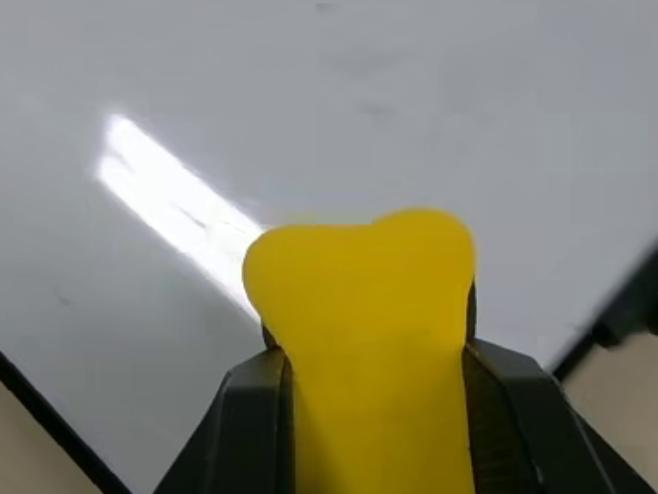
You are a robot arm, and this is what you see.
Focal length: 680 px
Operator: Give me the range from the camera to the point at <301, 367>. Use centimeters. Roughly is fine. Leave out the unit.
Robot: 10
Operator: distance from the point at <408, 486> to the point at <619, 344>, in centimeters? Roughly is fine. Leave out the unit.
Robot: 9
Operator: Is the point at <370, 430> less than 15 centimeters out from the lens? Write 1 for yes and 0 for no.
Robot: 1
